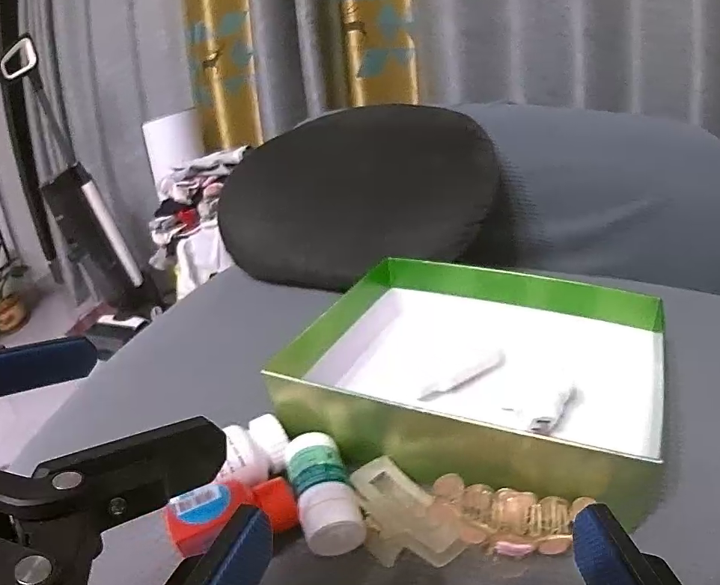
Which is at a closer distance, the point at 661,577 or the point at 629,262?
the point at 661,577

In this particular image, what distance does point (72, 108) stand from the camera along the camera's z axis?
1437mm

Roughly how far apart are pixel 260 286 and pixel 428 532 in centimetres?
45.2

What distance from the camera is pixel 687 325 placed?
16.51 inches

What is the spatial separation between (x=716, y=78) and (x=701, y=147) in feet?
1.469

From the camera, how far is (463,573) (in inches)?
8.89

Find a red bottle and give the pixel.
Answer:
(219, 508)

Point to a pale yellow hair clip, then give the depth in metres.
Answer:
[410,510], 0.249 metres

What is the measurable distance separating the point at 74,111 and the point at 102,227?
618 mm

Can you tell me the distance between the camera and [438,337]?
0.452 metres

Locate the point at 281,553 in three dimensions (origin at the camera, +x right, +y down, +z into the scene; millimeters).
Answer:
(-55, 161, 257)

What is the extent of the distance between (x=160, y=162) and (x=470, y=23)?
2.799 ft

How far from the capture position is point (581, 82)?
86.7 cm

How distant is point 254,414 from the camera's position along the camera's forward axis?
1.264 feet

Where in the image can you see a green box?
(659, 353)

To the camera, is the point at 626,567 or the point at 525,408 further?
the point at 525,408

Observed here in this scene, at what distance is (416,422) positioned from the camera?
266 mm

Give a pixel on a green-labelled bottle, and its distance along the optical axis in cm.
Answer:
(320, 484), 26.4 cm

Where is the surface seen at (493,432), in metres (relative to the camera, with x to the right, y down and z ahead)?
(0.073, 0.077, 0.239)

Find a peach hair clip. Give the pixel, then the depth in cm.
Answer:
(515, 510), 22.4 cm

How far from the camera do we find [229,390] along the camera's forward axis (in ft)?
1.396

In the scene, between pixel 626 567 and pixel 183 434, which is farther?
pixel 183 434
